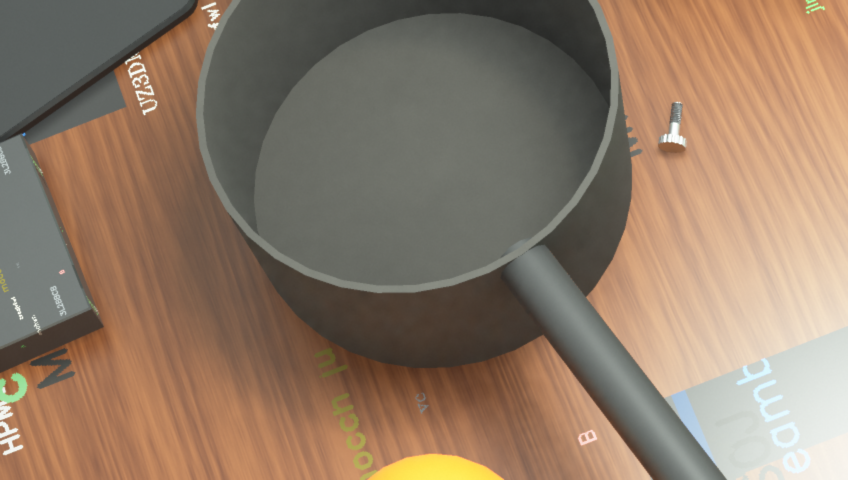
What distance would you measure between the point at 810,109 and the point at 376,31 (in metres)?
0.19

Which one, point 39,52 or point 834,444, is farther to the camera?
point 39,52

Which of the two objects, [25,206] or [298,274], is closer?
[298,274]

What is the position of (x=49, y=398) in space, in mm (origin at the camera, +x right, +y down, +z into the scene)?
(-158, 67, 1295)

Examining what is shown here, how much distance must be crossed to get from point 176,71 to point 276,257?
0.567 feet

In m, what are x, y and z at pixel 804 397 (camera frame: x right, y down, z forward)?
(0.155, 0.064, 1.247)

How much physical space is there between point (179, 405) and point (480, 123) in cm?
17.5

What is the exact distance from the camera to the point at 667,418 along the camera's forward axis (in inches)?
44.73

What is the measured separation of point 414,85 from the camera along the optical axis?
1.32 m

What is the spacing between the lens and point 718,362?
4.127 ft

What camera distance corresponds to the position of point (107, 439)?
1.28m

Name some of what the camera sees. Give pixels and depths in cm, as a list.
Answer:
- pot [437,184]: 130.1 cm

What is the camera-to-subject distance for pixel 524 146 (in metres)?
1.30

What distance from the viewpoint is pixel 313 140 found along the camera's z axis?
4.323ft

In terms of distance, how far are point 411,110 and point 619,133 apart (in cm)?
12.7

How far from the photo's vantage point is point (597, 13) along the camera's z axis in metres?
1.22

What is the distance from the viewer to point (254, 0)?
1.25 metres

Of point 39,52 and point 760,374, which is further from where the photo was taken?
point 39,52
